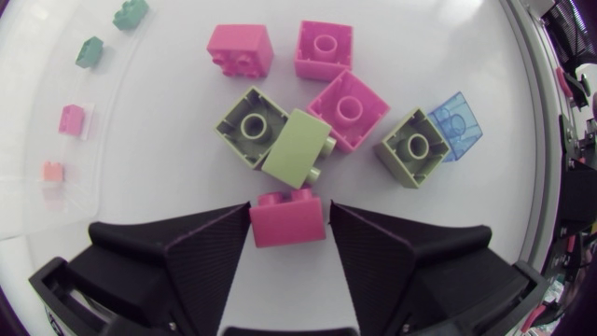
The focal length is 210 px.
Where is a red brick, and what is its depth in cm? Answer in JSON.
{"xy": [290, 219], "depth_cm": 9.2}
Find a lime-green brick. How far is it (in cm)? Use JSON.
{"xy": [298, 148], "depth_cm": 9.2}
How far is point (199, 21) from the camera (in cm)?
14.3
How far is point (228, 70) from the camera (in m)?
0.121
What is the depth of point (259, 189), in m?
0.121
